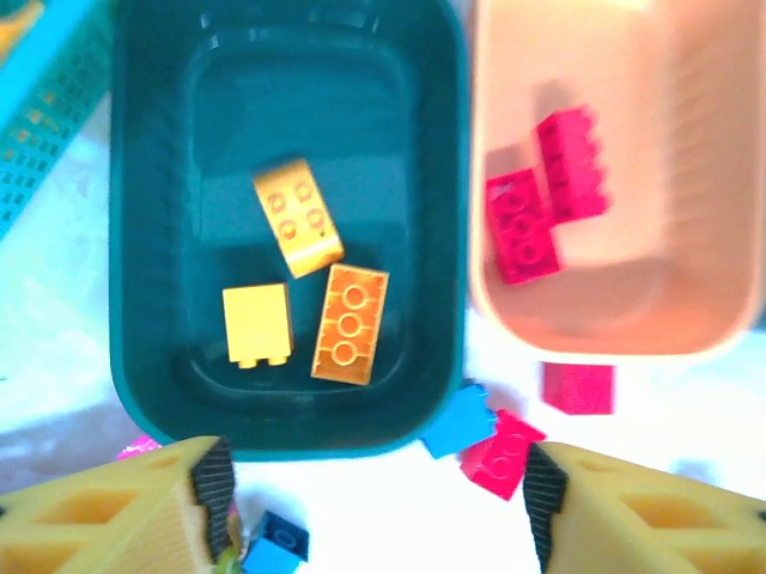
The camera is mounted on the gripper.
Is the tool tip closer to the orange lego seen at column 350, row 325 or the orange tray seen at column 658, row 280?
the orange lego
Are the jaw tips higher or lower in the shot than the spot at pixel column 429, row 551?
higher
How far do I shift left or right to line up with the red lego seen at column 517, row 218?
81 mm right
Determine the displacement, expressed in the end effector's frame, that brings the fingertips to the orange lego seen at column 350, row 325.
16 mm left, 62 mm down, 160 mm forward
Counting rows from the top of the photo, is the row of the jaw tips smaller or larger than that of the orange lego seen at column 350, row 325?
larger
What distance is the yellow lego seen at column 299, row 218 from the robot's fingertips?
about 188 mm
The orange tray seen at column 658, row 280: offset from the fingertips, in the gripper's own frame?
183 mm right, 56 mm down, 209 mm forward
